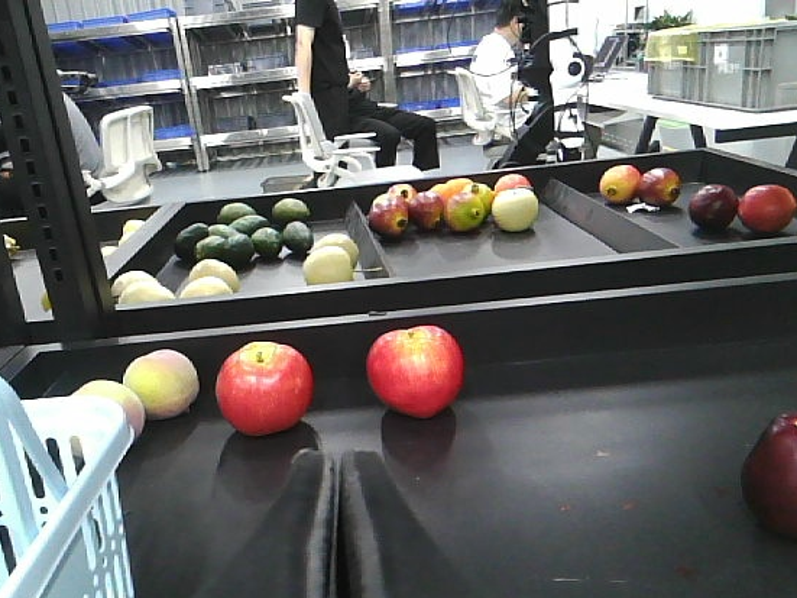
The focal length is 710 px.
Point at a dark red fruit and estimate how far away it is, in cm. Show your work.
Pixel: (776, 475)
Edge pixels: (770, 423), (770, 530)
Apparent span = 530 - 423 = 107 px
Actual span ≈ 7.3 cm
Depth = focal length × actual span / apparent span = 710 × 7.3 / 107 = 48.4 cm
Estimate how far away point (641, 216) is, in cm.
132.9
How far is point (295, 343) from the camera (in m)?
0.81
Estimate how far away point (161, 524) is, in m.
0.60
